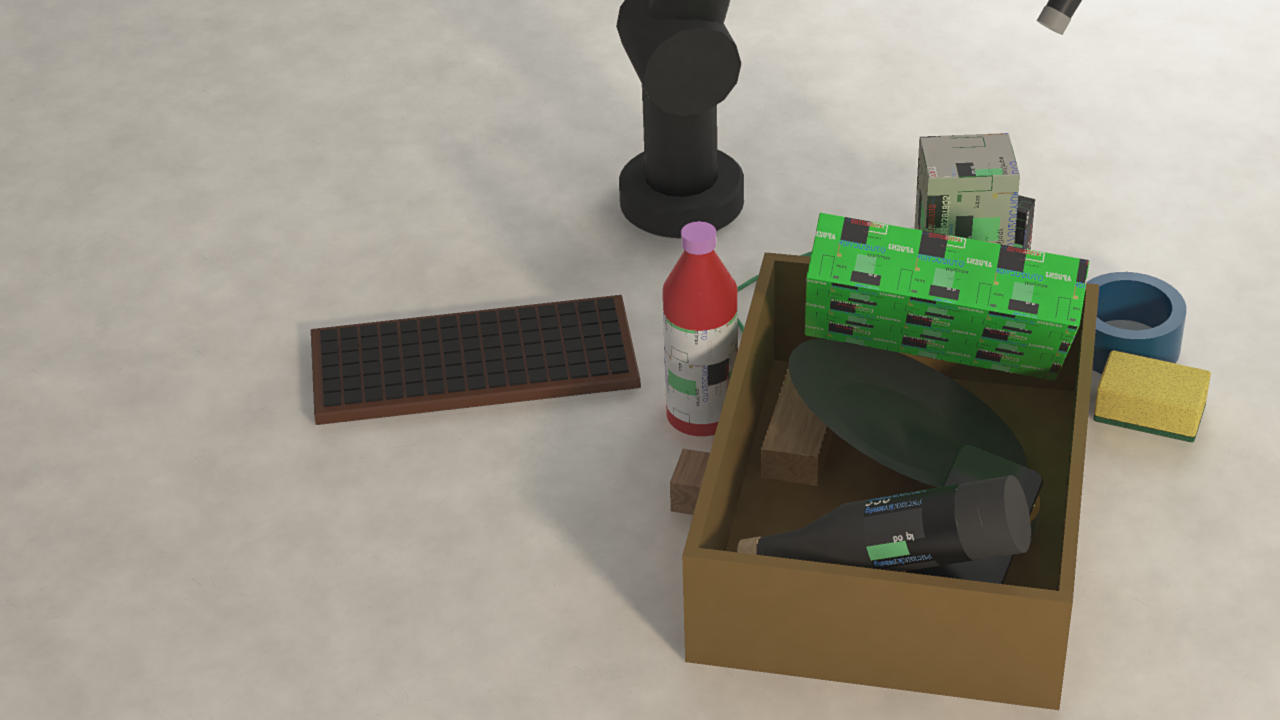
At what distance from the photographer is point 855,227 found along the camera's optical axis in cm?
187.8

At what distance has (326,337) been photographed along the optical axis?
2165 mm

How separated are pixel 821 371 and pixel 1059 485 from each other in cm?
23.2

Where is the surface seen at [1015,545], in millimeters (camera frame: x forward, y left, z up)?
(1729, -284, -140)

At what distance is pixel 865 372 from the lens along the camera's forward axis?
79.61 inches

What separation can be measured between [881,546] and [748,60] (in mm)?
925

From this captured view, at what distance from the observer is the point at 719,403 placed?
2.044 meters

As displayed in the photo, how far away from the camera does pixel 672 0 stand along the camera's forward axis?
7.098 ft

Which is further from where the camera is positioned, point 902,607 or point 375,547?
point 375,547

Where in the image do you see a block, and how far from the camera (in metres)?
(794,440), 1.999 metres

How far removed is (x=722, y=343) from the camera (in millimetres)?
2003

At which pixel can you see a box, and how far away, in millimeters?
(943,296), 1857 millimeters

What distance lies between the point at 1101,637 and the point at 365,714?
23.54 inches

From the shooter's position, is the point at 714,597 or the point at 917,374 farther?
the point at 917,374

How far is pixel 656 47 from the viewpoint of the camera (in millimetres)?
2159

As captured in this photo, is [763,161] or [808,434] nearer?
[808,434]

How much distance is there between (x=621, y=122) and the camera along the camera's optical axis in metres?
2.465

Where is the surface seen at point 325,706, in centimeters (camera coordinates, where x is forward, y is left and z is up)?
(182.6, 25.2, -27.7)

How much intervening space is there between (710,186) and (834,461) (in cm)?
39.6
